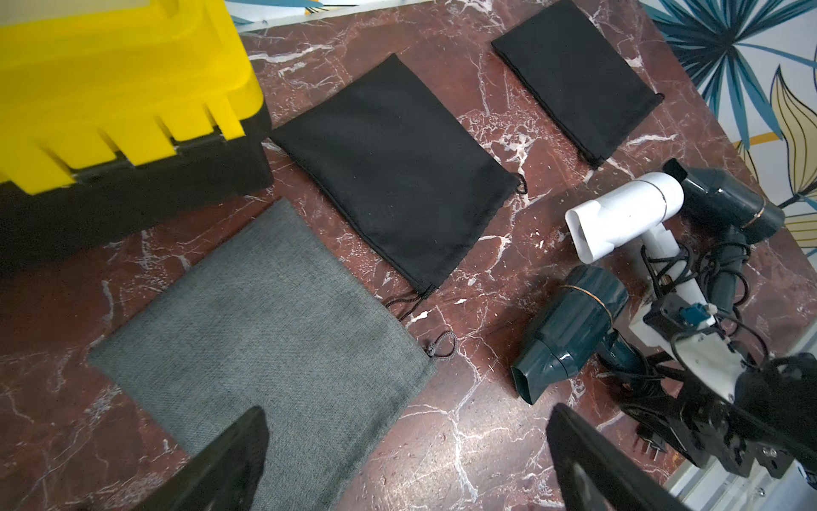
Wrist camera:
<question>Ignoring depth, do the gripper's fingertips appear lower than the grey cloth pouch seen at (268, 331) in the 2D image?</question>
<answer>yes</answer>
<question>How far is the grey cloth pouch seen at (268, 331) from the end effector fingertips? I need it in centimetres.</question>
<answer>24.5</answer>
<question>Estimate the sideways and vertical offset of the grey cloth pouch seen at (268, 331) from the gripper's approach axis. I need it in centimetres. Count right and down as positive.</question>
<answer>-14.3, 11.0</answer>
